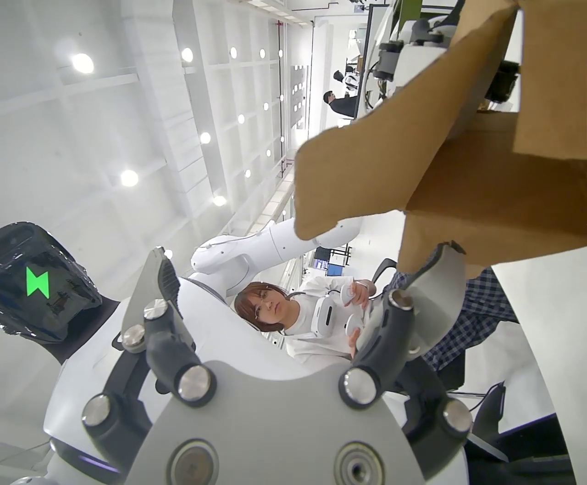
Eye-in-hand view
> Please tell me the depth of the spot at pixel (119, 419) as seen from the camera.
52 mm.
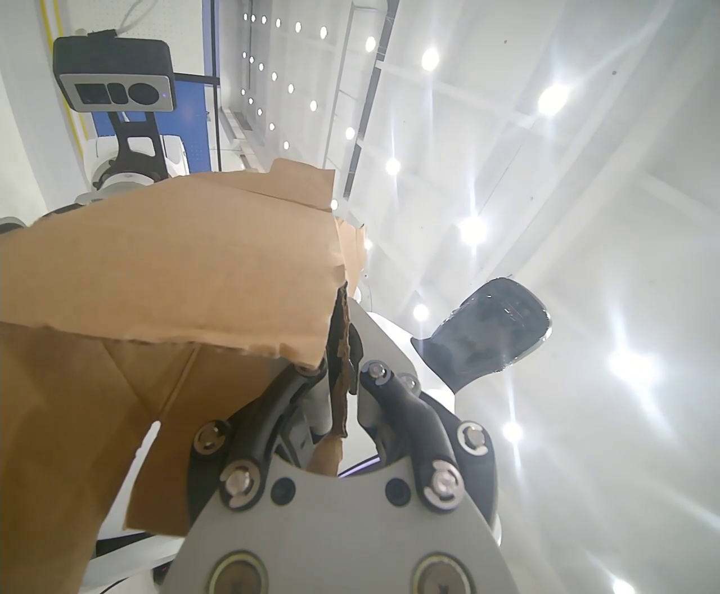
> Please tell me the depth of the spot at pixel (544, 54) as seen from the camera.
2766 mm.
